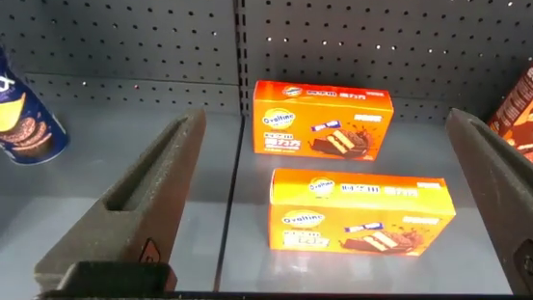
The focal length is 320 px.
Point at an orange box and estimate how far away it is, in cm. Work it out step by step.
Pixel: (340, 212)
Endpoints: (270, 208), (452, 217)
Size in pixels = sqrt((452 - 270)**2 + (217 - 208)**2) = 182 px
True size ~ 17.3 cm
Depth = focal length * true size / size in pixels = 320 * 17.3 / 182 = 30.4 cm
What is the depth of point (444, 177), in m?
0.460
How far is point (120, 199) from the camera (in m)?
0.077
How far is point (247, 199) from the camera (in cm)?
40.8
